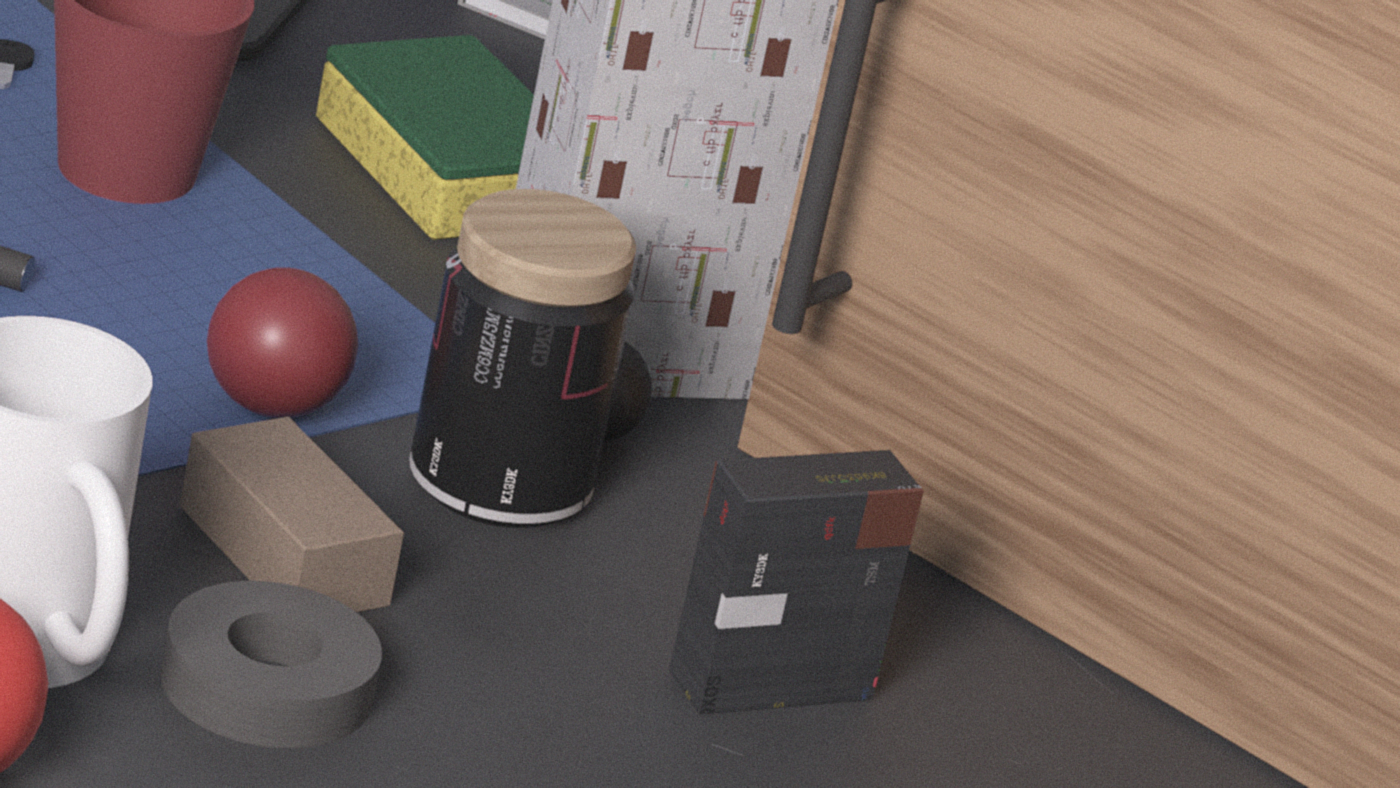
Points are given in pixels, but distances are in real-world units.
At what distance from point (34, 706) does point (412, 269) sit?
41.4cm

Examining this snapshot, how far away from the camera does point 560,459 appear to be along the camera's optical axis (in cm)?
176.5

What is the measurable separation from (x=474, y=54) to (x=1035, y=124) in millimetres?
374

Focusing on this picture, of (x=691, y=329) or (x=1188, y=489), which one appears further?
(x=691, y=329)

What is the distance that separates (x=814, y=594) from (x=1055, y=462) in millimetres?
120

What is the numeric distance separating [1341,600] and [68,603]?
42.9 centimetres

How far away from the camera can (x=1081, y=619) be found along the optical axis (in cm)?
177.2

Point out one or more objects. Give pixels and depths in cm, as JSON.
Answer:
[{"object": "jar", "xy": [524, 358], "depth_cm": 174.0}, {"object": "ball", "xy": [282, 342], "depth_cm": 178.0}]

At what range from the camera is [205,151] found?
76.82 inches

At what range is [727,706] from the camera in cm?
170.0

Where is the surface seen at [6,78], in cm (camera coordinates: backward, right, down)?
(-200.0, -27.8, -12.6)

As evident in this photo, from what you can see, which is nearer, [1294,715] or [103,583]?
[103,583]

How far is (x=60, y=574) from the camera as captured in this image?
161.4 cm

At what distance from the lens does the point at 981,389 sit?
5.818 feet

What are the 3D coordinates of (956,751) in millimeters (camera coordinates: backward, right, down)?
(-1709, 88, 122)

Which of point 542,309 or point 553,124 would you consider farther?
point 553,124

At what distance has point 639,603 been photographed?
175.3cm

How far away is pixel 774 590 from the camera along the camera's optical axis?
1681mm
